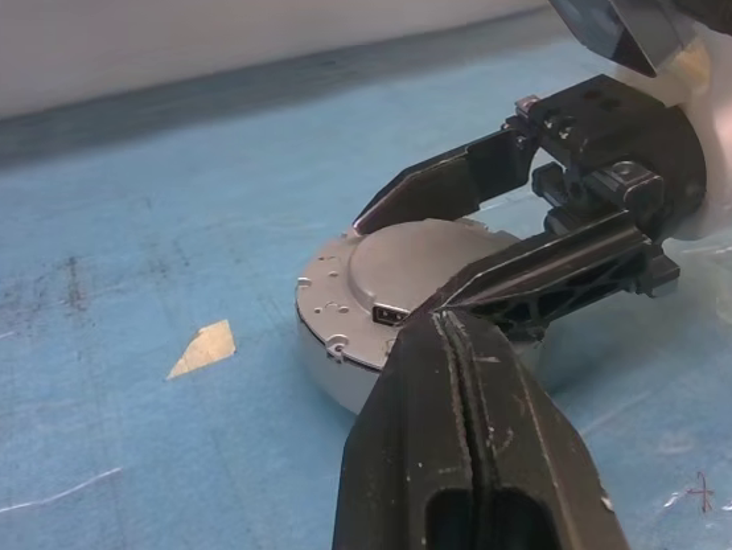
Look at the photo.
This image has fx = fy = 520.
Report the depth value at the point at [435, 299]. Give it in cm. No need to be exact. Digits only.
15
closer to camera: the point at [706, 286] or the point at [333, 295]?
point at [333, 295]
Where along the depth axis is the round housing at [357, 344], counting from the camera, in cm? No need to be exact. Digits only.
16
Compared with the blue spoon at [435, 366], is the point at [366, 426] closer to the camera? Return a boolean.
can't see any blue spoon
